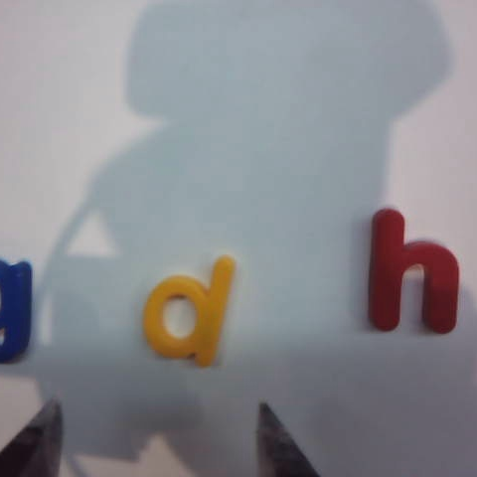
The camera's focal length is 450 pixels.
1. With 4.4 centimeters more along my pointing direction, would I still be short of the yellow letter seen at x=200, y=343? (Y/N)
N
